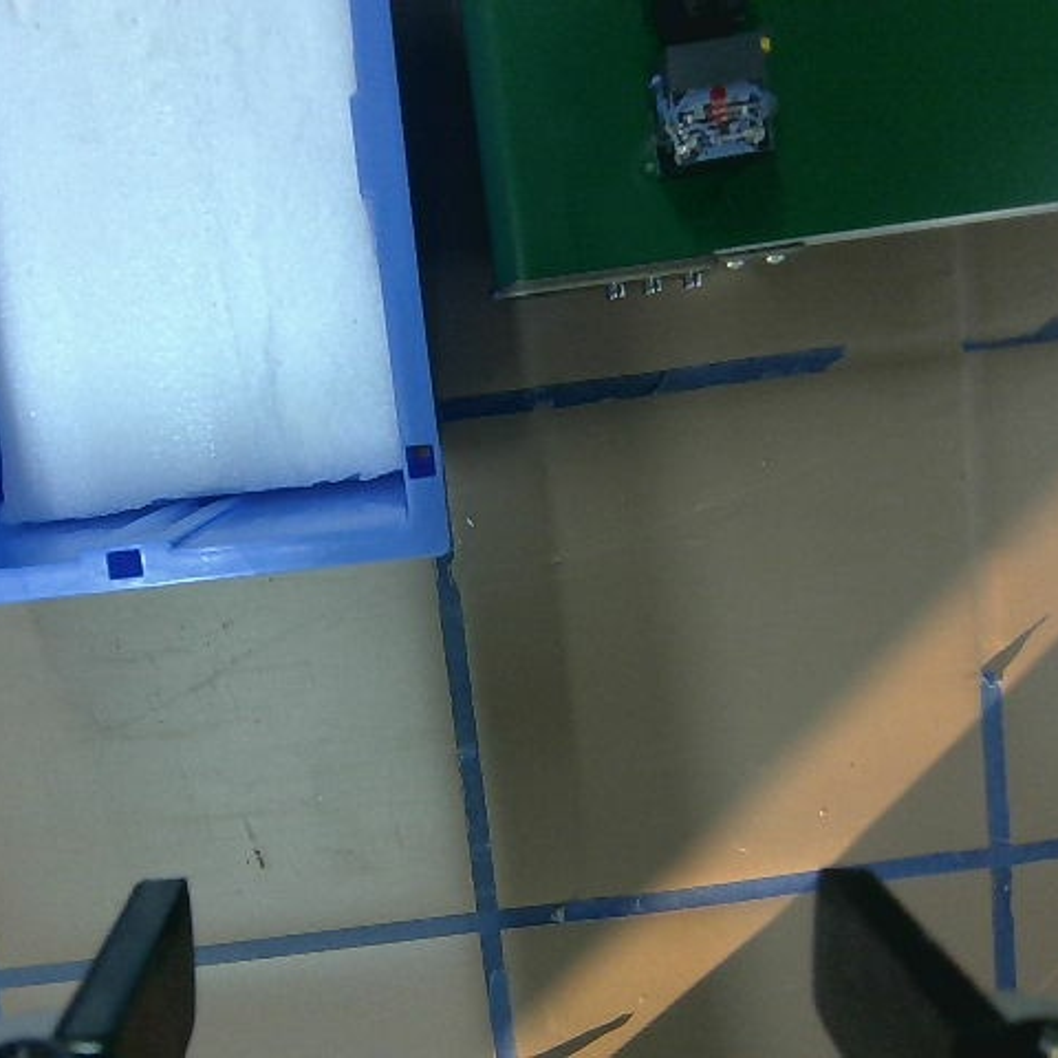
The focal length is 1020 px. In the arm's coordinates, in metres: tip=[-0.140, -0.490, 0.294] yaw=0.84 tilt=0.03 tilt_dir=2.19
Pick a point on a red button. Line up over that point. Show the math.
Red button: at (717, 109)
Going straight down, the gripper lands at: (445, 609)
Offset right in the image ~ 0.097 m
Offset up in the image ~ 0.186 m
Image right, in the arm's axes = (cos(yaw), sin(yaw)) = (cos(0.84), sin(0.84)) = (0.667, 0.745)
Image up, in the arm's axes = (-sin(yaw), cos(yaw)) = (-0.745, 0.667)
Move = offset right * image right + offset up * image up = 0.097 * (0.667, 0.745) + 0.186 * (-0.745, 0.667) = (-0.074, 0.196) m
Target = tip + move = (-0.140, -0.490) + (-0.074, 0.196) = (-0.214, -0.294) m
Distance to move = sqrt((-0.074)**2 + 0.196**2) = 0.210 m
Lined up before the move (within 0.02 m)? 0.210 >= 0.02, so no
